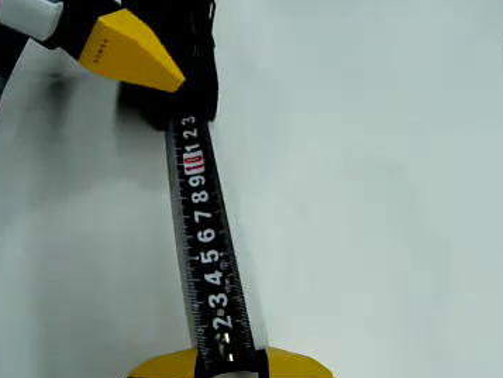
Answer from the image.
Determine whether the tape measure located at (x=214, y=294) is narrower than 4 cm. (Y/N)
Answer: Y
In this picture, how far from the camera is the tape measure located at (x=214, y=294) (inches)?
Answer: 4.6
